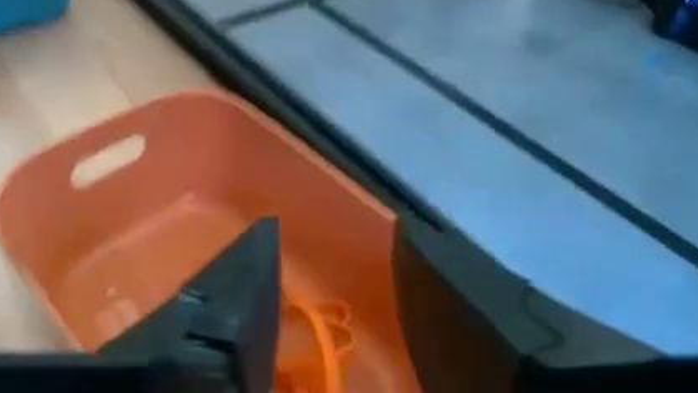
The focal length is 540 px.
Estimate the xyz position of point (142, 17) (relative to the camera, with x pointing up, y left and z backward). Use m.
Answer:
(0.122, 0.141, -0.350)

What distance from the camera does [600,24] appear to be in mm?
2266

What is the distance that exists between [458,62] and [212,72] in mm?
1719

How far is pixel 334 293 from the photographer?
0.762 ft

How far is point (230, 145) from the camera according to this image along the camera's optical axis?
231 millimetres

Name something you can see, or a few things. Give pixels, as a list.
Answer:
- orange band [322,343]

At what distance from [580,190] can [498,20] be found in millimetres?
878

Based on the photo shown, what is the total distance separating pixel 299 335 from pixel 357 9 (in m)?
1.996

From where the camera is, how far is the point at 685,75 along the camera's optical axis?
209.0 centimetres

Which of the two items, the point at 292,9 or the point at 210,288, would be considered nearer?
the point at 210,288

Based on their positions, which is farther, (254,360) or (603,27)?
(603,27)

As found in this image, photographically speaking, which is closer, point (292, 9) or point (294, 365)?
point (294, 365)

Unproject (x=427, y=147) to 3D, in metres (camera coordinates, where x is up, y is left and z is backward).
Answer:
(0.144, -0.219, -1.601)

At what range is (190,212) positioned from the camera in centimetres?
24.4

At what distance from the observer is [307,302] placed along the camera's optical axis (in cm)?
23.1

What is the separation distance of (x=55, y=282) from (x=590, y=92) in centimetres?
199.5

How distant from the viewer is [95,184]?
20.4 centimetres

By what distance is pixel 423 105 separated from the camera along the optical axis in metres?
1.724
